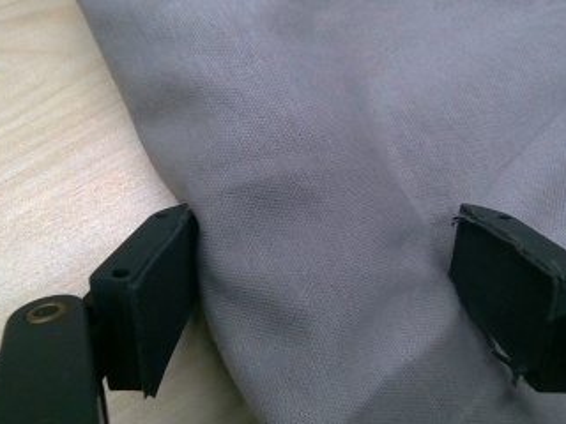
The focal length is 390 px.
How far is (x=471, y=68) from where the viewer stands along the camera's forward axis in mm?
111

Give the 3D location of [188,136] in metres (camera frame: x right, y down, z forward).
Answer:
(-0.021, -0.017, 0.086)

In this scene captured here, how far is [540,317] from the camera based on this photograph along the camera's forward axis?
2.57 inches

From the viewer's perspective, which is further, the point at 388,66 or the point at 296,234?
the point at 388,66

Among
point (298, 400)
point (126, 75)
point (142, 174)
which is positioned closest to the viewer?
point (298, 400)

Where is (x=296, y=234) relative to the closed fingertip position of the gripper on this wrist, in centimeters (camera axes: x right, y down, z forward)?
(-1.1, -0.3, -3.3)

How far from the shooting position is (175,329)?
0.077m

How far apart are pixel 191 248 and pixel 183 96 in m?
0.034

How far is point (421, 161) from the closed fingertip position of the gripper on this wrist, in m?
0.034

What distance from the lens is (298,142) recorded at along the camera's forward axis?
0.083 m

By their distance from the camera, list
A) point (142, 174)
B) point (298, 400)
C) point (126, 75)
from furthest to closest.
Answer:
point (142, 174), point (126, 75), point (298, 400)

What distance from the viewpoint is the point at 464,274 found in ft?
0.283

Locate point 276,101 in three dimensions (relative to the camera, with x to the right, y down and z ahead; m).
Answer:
(-0.001, -0.024, 0.084)

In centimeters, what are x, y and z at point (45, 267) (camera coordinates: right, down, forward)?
(-6.4, 1.5, 10.6)

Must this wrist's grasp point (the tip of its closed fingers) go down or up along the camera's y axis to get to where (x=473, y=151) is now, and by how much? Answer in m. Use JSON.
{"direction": "up", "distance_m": 0.024}

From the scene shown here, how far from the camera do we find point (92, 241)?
0.356ft

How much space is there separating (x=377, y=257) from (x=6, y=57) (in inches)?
5.44

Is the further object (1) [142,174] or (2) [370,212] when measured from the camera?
(1) [142,174]

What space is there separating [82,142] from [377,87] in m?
0.091

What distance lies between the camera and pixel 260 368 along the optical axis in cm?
7.4

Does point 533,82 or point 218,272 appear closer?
point 218,272

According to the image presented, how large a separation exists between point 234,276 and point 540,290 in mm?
56

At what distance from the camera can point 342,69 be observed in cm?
10.5

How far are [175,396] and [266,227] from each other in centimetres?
5.1

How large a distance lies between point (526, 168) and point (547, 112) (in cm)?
2.2

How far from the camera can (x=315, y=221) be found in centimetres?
8.1

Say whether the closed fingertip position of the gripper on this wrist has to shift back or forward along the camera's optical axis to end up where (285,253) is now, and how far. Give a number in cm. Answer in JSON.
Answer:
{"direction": "back", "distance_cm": 3.4}
